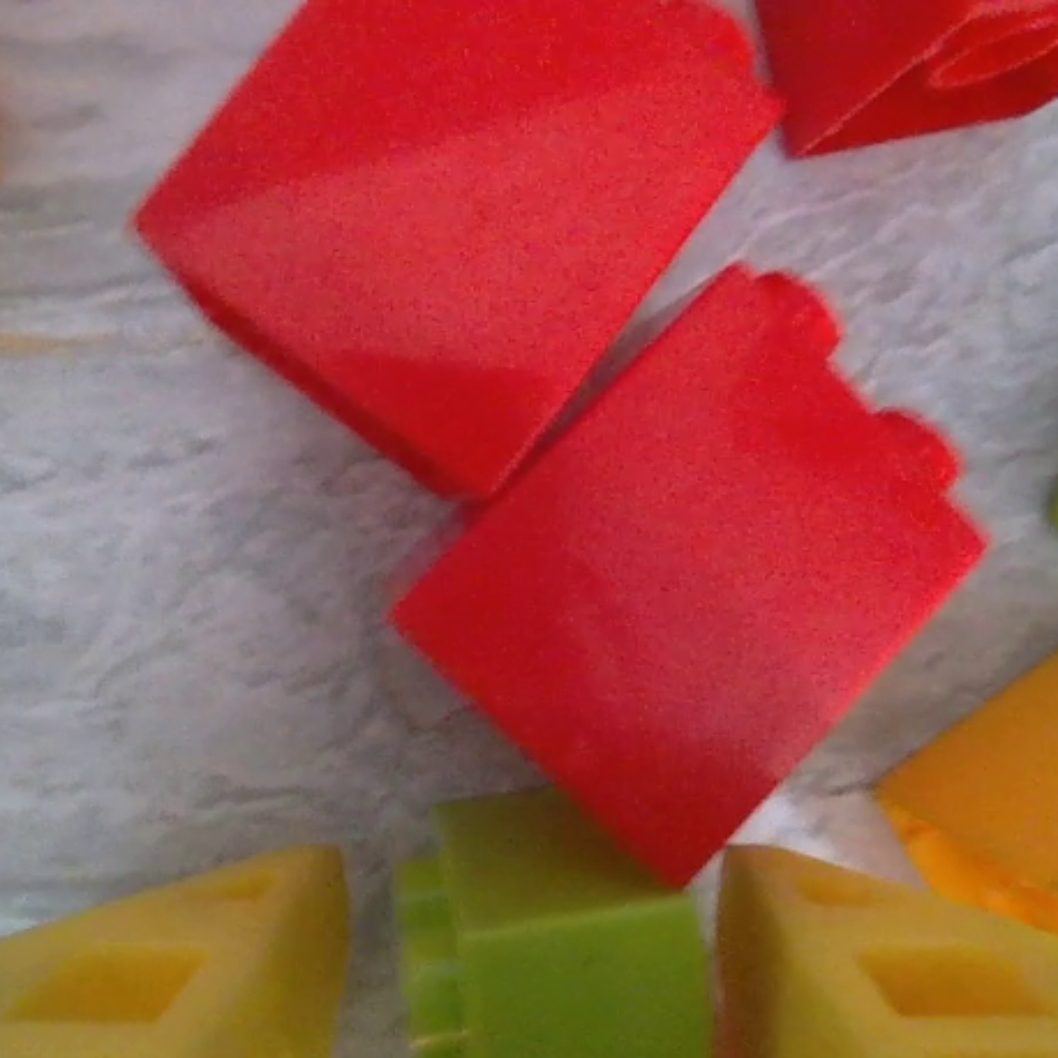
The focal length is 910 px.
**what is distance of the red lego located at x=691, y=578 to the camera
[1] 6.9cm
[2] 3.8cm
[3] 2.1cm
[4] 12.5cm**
[1] 6.9cm

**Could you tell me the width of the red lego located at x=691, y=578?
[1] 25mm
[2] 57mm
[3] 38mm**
[3] 38mm

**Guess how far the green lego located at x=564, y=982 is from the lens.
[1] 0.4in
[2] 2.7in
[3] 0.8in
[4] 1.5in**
[2] 2.7in

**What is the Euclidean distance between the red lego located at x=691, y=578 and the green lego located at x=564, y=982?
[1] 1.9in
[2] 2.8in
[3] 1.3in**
[3] 1.3in

